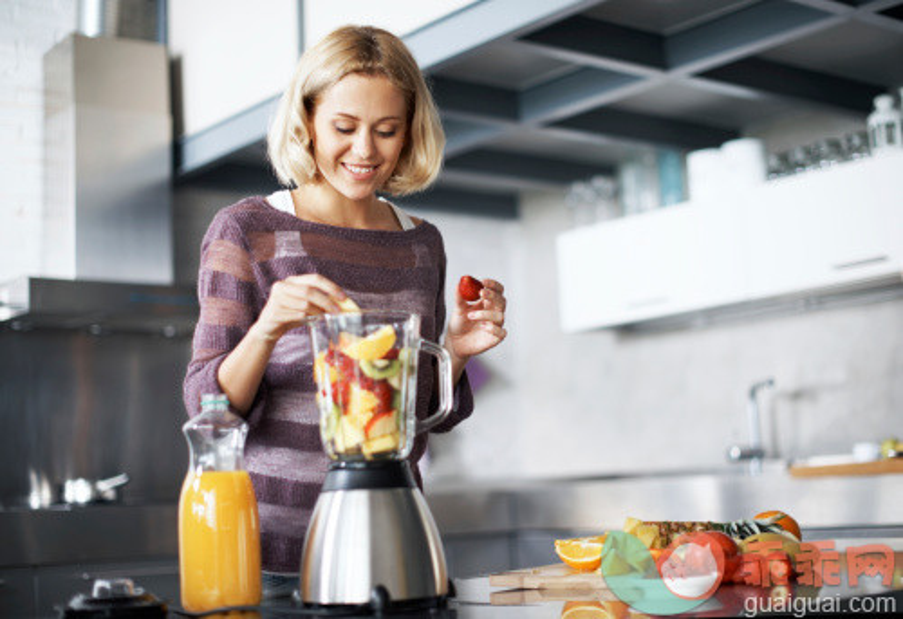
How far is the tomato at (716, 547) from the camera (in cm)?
119.6
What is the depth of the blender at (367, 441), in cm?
109.8
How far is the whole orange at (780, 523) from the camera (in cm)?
140.6
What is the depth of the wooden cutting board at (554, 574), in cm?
127.8
